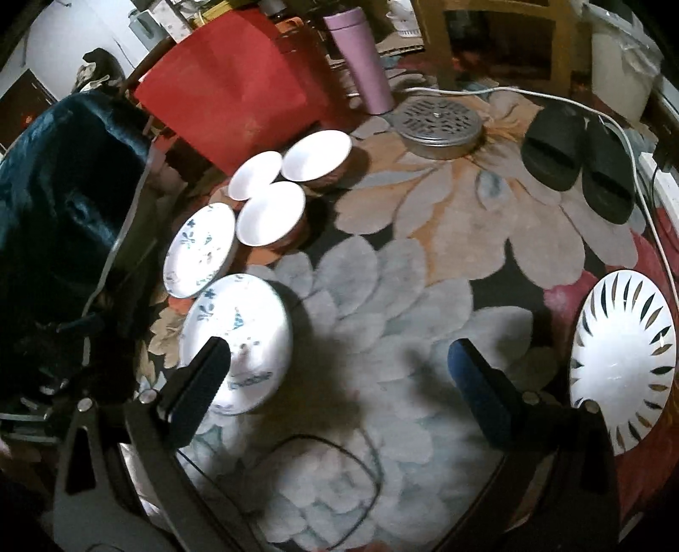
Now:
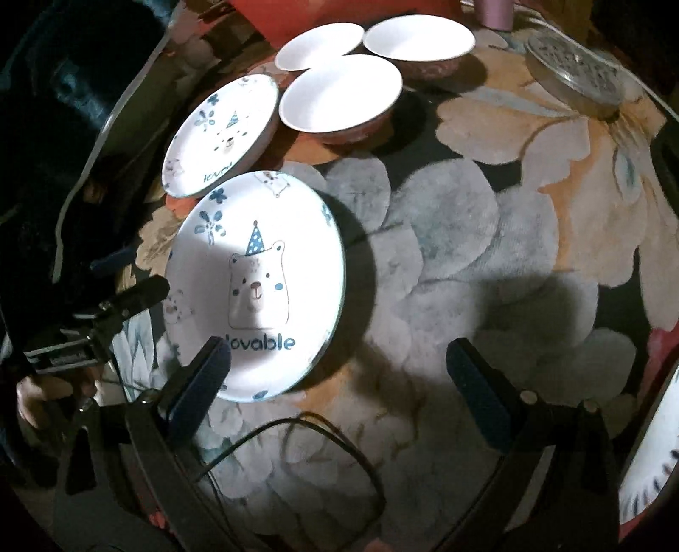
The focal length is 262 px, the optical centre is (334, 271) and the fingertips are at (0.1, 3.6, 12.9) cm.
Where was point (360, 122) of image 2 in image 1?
[286, 233]
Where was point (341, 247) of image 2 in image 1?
[286, 312]
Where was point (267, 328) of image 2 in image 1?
[253, 370]
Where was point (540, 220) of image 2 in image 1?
[410, 256]
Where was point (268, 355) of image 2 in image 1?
[256, 386]
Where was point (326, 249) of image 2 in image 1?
[278, 315]
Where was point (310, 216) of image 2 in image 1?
[266, 297]
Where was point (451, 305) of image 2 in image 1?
[358, 329]
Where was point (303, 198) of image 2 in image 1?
[260, 287]
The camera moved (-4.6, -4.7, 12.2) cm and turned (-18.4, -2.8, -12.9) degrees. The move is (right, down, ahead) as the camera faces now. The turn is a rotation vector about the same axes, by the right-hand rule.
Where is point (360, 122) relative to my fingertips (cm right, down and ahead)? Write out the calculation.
In image 1: (286, 233)
Lens distortion: too large to triangulate
Depth ≈ 16.9 cm
Right of the camera ≈ 1.9 cm
Down from the camera ≈ -10.8 cm
Offset = (right, down, depth) - fingertips = (1.9, -10.8, 16.9) - (0.1, 3.6, 12.9) = (1.8, -14.4, 4.0) cm
Would closing now pinch that exact spot? no
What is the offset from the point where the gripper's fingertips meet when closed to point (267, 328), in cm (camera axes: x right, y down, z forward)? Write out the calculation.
In image 1: (253, 370)
Lens distortion: too large to triangulate
Depth ≈ 20.5 cm
Right of the camera ≈ -5.5 cm
Down from the camera ≈ 4.7 cm
Offset = (right, down, depth) - fingertips = (-5.5, 4.7, 20.5) - (0.1, 3.6, 12.9) = (-5.6, 1.1, 7.6) cm
Would closing now pinch that exact spot? no
